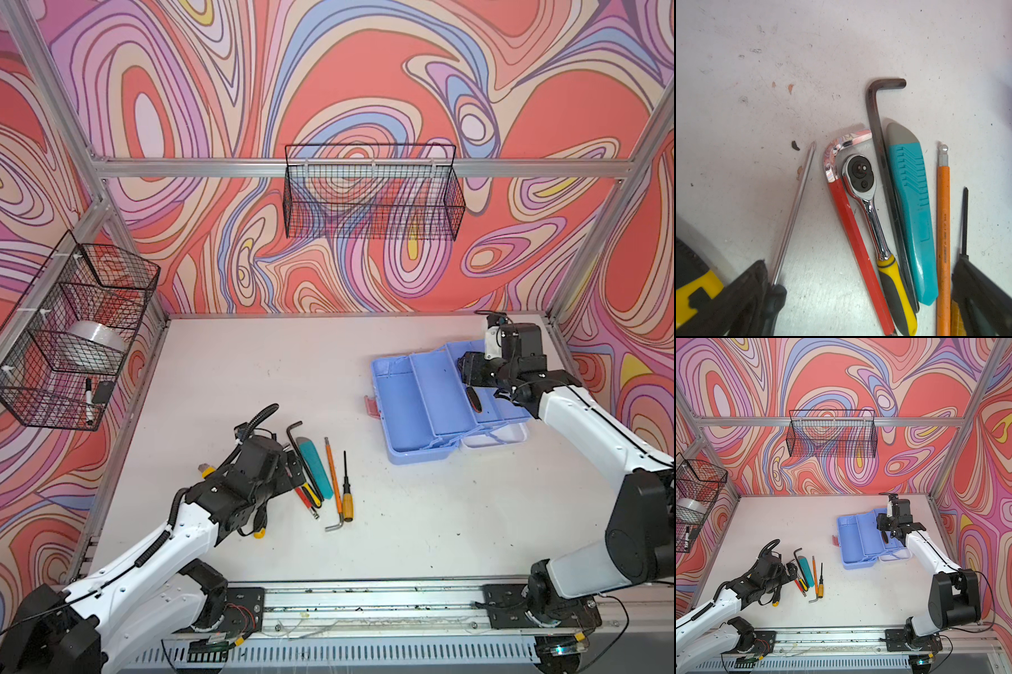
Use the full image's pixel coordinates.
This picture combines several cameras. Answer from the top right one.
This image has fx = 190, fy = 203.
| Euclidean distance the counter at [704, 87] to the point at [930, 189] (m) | 0.207 |
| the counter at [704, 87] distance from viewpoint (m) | 0.138 |
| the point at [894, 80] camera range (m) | 0.175 |
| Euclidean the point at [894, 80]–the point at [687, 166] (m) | 0.175 |
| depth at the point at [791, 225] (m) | 0.145 |
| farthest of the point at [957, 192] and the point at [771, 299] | point at [957, 192] |
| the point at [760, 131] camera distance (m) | 0.146 |
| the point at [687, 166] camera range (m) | 0.132 |
